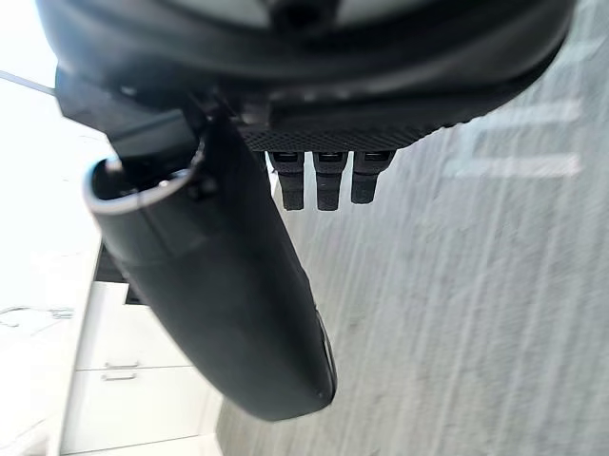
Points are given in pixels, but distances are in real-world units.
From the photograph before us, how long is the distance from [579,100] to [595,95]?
0.026 metres

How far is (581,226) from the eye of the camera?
0.554 metres

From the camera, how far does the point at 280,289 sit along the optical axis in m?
0.062

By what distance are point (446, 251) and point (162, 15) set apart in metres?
0.837

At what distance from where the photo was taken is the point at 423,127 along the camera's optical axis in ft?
0.212

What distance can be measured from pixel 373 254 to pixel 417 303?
0.759 ft

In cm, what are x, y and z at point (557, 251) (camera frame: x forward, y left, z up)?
(58.0, -50.6, -3.8)

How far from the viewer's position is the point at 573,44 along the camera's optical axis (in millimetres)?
622

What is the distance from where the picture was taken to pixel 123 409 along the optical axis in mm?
1381

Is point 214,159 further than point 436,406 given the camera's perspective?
No

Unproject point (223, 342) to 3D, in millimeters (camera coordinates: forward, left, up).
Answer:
(61, 18, -23)

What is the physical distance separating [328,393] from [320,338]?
0.018 meters

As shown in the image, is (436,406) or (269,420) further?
(436,406)

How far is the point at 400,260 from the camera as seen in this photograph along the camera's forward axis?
89.3cm

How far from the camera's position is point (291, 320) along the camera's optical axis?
0.066 meters

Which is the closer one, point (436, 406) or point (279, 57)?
point (279, 57)

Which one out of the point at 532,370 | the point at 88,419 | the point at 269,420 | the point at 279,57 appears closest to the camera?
the point at 279,57

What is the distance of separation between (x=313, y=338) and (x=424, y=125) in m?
0.058

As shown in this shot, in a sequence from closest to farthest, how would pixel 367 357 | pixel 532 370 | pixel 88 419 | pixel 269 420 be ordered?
1. pixel 269 420
2. pixel 532 370
3. pixel 367 357
4. pixel 88 419

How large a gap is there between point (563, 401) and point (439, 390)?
0.260m

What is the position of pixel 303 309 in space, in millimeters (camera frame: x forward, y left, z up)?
(70, 1, -19)

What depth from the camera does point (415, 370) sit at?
0.780m

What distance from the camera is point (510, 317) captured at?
623mm
